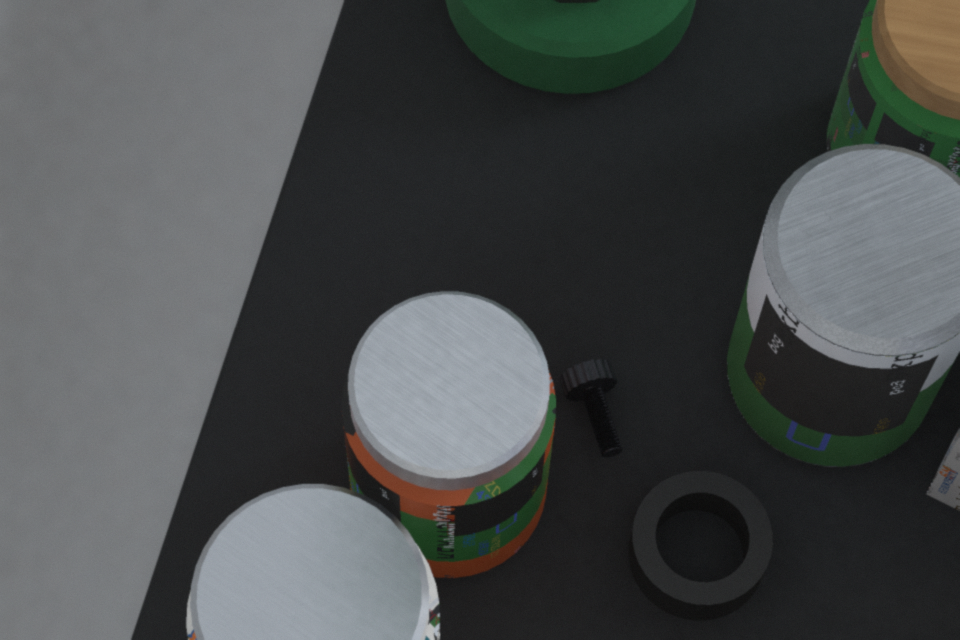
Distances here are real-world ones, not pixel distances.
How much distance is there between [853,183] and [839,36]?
164mm

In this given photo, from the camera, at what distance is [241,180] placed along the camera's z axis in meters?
1.63

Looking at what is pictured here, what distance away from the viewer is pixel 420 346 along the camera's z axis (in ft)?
2.34

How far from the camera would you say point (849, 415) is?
2.485 feet

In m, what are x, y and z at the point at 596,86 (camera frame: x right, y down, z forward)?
(0.044, -0.088, 0.858)

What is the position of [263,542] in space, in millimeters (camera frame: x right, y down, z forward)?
(-60, 62, 638)

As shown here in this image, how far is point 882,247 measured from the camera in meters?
0.72

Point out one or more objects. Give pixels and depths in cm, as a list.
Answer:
- jar (452, 427): 70.3 cm

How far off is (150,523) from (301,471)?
826 mm

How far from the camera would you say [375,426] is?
0.70 meters

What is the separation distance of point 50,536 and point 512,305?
23.27 inches

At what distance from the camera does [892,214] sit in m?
0.72

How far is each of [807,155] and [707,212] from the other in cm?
4.5

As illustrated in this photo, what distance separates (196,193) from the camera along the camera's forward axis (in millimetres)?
1500

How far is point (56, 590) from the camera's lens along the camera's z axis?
138.8 cm

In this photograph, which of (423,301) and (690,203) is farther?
(690,203)

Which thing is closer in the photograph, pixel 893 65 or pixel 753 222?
pixel 893 65

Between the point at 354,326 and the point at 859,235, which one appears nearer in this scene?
the point at 859,235
